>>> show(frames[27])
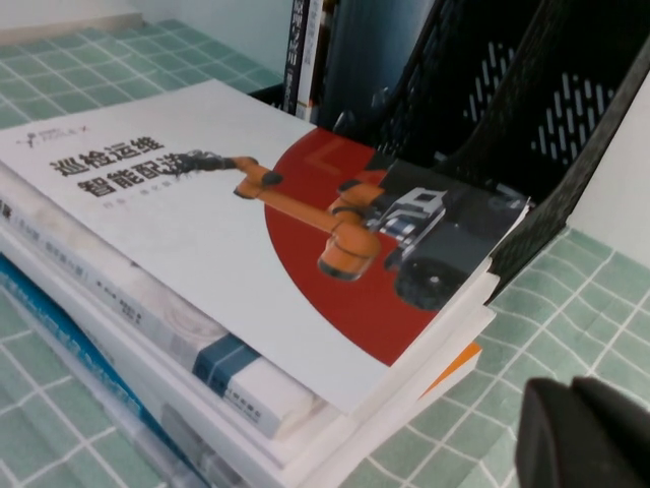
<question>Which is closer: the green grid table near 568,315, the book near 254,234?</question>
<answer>book</answer>
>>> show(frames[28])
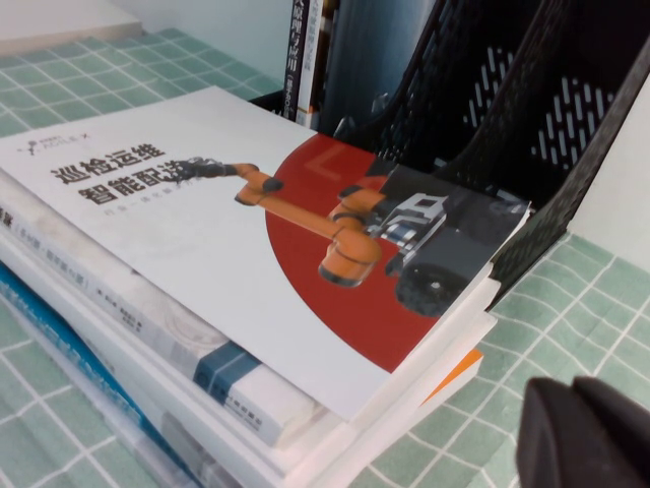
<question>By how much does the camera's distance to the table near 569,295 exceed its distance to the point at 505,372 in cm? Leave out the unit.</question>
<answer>10.1</answer>
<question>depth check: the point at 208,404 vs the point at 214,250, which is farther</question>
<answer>point at 214,250</answer>
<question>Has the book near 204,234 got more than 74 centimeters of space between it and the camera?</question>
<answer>No.</answer>
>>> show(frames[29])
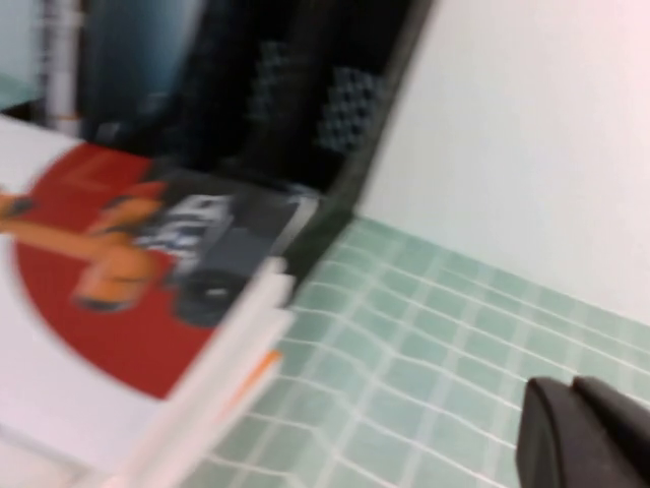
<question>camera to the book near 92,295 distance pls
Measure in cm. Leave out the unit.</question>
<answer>29.8</answer>
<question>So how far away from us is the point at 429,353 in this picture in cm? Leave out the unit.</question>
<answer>48.9</answer>
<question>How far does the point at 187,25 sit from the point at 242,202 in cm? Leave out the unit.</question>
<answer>21.9</answer>
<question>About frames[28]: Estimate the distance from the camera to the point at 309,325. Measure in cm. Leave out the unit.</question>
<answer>30.6</answer>
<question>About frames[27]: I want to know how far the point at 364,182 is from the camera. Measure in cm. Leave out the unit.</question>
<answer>42.4</answer>
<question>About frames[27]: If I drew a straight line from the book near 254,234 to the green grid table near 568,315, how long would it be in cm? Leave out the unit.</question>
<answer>29.8</answer>
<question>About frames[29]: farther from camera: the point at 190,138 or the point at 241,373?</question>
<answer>point at 190,138</answer>
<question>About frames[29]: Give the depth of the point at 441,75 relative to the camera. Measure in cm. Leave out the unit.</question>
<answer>56.1</answer>
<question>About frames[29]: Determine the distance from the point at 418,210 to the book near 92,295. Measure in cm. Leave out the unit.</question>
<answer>39.7</answer>
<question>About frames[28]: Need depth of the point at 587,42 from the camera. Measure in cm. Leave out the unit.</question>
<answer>58.3</answer>
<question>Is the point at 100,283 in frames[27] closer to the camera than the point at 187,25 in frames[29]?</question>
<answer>Yes.</answer>
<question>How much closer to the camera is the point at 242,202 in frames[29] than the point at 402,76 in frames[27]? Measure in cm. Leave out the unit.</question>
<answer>17.2</answer>
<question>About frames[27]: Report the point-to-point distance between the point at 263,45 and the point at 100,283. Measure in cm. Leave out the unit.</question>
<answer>69.8</answer>
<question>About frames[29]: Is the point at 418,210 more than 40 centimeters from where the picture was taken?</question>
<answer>Yes.</answer>
